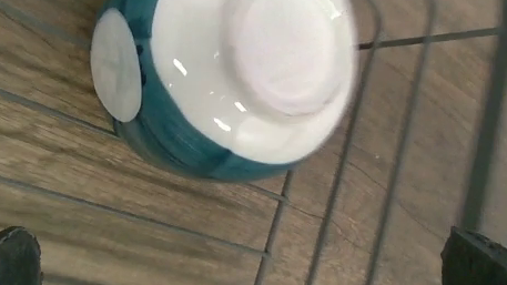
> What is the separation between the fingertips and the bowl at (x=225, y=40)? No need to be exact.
0.07 m
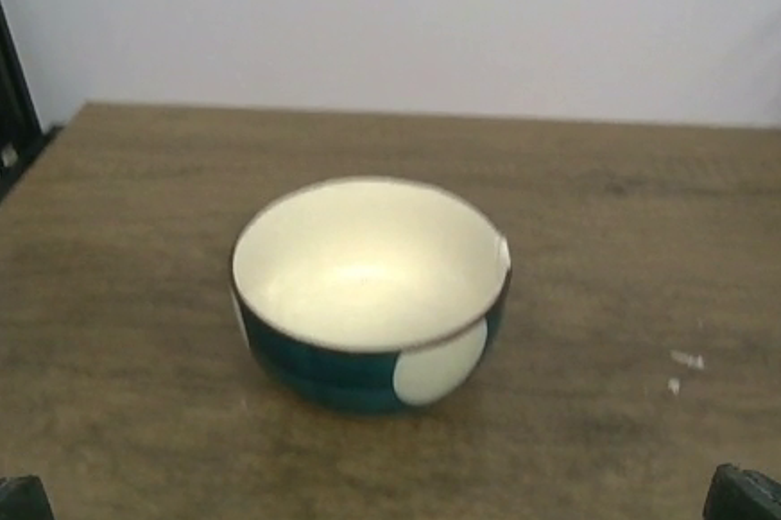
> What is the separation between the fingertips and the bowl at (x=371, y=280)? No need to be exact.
0.24 m
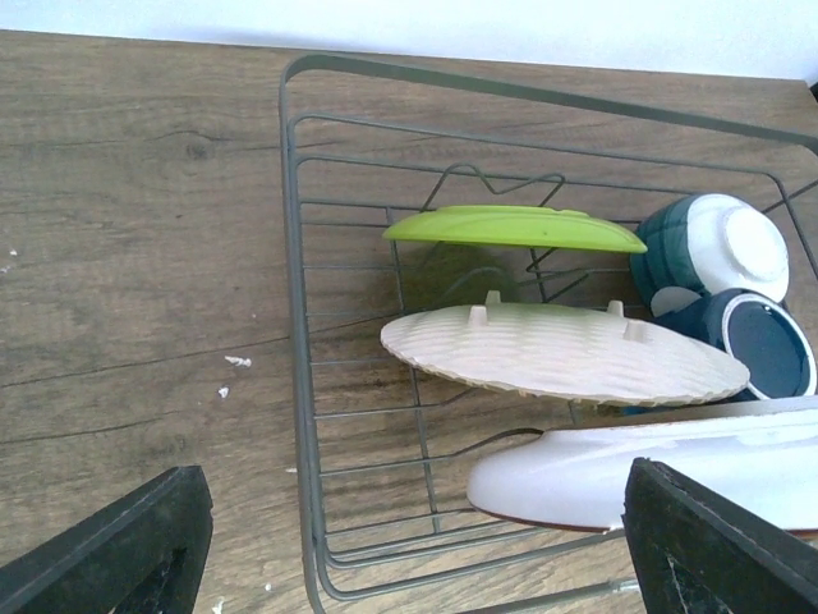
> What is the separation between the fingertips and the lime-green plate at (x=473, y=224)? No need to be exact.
0.16 m
